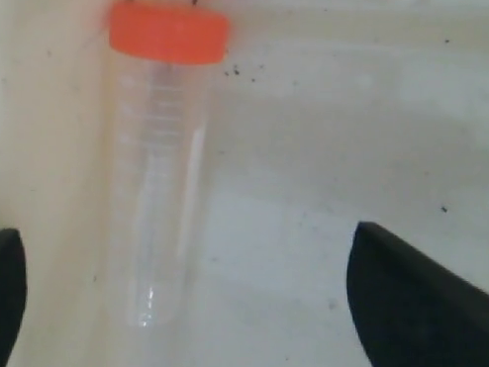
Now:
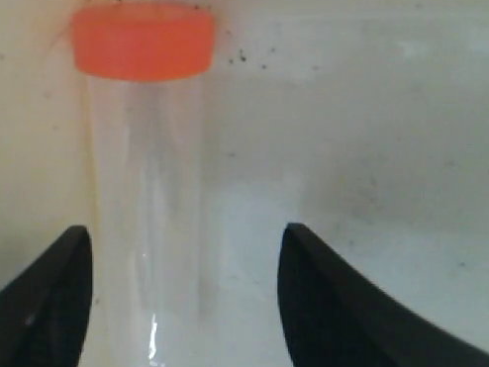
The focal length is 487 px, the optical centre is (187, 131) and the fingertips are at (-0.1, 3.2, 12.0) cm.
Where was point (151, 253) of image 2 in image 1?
[152, 220]
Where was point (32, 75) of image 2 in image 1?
[68, 66]
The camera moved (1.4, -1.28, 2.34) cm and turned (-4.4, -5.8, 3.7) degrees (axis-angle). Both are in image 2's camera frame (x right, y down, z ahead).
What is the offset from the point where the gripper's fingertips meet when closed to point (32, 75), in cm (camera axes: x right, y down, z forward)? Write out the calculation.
Match in image 1: (68, 66)
Lens distortion: small
With the camera's turn undone = (68, 66) rotated by (4.4, 5.8, -3.7) degrees = (113, 35)
Disparity in x = 113 − 32 = 81 px
Pixels from centre = 113 − 187 = -74 px
Depth = (focal length × move right − pixels from centre × move ahead) / disparity = (487 × 1.4 − (-74) × 2.34) / 81 = (681.8 − (-173.16)) / 81 = 854.96 / 81 = 10.6 cm
Right of the camera = (x − centre x) × depth / focal length = (32 − 187) × 10.6 / 487 = -3.4 cm
Down from the camera = (y − centre y) × depth / focal length = (75 − 131) × 10.6 / 487 = -1.2 cm
From the fingertips = (right, down, depth) − fingertips = (-3.4, -1.2, 10.6) − (-0.1, 3.2, 12.0) = (-3.3, -4.4, -1.4) cm
Would the fingertips close on that exact spot? no
